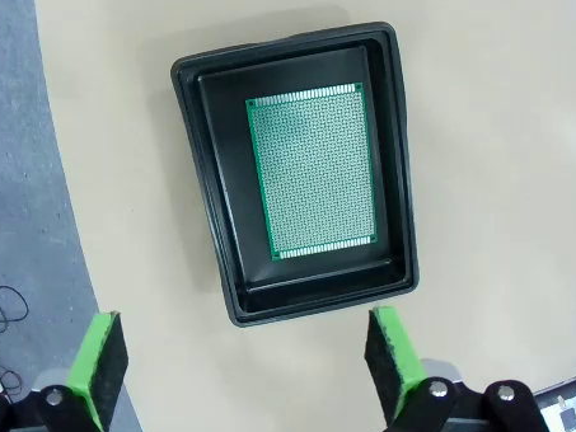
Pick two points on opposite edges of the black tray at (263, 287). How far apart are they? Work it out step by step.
Physical size: about 13.3 cm
Edges: (203, 194), (406, 153)
Apparent size = sqrt((406 - 203)^2 + (194 - 153)^2) = 207 px
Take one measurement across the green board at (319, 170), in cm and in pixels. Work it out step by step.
Physical size: about 7.8 cm
Edges: (259, 180), (370, 162)
Apparent size = sqrt((370 - 259)^2 + (180 - 162)^2) = 112 px
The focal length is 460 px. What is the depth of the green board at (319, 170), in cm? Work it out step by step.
Depth = focal length * physical size / apparent size = 460 * 7.8 / 112 = 32.0 cm
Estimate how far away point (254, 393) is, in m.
0.377
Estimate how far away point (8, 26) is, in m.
1.069
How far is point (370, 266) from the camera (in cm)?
33.3
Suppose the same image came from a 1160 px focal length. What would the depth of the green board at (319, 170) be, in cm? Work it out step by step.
Depth = focal length * physical size / apparent size = 1160 * 7.8 / 112 = 80.8 cm
